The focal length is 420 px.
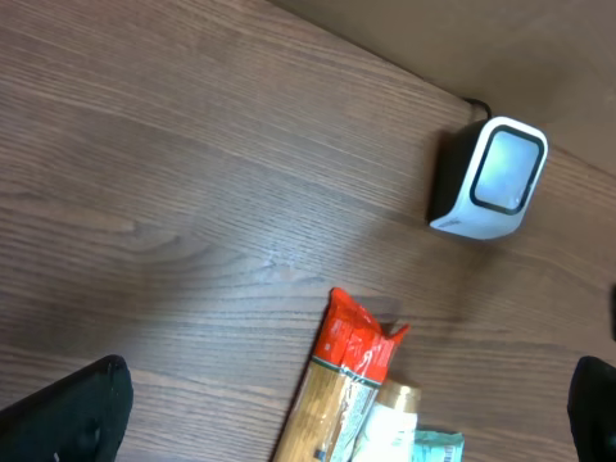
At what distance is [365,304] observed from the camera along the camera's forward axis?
0.447 meters

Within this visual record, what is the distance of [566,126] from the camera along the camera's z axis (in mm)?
493

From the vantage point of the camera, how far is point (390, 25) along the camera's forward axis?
422 mm

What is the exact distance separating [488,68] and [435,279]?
24.1cm

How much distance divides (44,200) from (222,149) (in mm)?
156

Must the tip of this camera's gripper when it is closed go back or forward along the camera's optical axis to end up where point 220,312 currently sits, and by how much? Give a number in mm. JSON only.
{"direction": "forward", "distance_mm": 309}

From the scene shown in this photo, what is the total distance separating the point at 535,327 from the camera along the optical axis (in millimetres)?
516

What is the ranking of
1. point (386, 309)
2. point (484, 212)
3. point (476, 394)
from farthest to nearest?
point (476, 394)
point (386, 309)
point (484, 212)

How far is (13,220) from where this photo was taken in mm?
361

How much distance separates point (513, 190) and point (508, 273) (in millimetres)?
132

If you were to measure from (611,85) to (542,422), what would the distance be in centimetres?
41.5

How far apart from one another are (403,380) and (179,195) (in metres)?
0.306

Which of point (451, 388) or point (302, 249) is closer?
point (302, 249)

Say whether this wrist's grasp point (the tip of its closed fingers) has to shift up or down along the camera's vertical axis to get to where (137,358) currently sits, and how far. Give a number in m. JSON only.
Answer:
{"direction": "down", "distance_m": 0.080}

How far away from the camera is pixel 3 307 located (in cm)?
35.5

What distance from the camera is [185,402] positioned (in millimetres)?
391

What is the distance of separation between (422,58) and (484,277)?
0.882 feet

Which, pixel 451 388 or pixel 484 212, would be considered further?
pixel 451 388

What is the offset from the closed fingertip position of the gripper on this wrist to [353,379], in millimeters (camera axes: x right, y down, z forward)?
(36, 107, 297)

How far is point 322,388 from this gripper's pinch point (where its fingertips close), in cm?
32.4

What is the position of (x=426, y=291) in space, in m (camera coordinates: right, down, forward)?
(0.137, 0.070, 0.471)

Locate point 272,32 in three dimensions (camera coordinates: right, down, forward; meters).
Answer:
(-0.036, -0.205, 0.434)

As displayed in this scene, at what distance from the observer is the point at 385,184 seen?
46.3cm

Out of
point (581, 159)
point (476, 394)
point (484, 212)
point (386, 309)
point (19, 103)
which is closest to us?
point (19, 103)

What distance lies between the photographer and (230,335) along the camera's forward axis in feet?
1.332

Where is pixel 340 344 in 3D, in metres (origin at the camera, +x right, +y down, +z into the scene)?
(0.032, 0.110, 0.404)
